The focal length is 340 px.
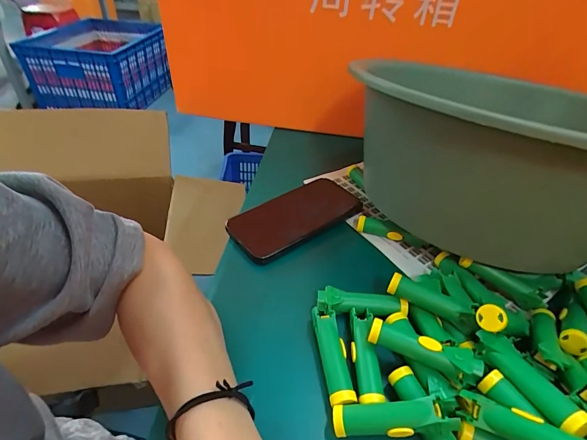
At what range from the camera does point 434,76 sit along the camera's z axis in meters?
0.50

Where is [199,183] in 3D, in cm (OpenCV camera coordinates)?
(-25.1, -9.7, 91.3)

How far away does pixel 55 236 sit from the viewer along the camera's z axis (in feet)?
0.79

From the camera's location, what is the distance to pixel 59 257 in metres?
0.24

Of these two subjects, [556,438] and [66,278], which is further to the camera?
[66,278]

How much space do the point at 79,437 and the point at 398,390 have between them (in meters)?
0.35

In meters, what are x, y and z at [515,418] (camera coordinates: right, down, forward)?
(0.140, 0.125, 0.216)

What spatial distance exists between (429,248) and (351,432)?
8.71 inches

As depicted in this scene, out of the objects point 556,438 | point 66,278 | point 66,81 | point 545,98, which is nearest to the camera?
point 556,438

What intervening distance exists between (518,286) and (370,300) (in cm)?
13.9

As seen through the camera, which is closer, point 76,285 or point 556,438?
point 556,438

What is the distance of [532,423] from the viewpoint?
0.696 feet

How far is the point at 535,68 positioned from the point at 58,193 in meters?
0.80

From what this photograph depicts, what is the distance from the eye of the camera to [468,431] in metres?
0.23

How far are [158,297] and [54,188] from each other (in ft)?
0.36

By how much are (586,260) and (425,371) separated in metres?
0.21

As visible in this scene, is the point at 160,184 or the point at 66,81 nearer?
the point at 160,184

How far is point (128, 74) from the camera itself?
240.6 cm

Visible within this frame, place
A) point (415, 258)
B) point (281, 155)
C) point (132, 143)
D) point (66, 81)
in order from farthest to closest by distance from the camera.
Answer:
point (66, 81)
point (132, 143)
point (281, 155)
point (415, 258)

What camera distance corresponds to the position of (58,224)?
243 millimetres

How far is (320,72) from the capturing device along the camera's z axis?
19.97 inches

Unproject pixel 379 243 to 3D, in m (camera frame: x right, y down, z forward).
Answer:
(0.099, 0.027, 0.398)

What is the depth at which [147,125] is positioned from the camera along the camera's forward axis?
87.5 centimetres
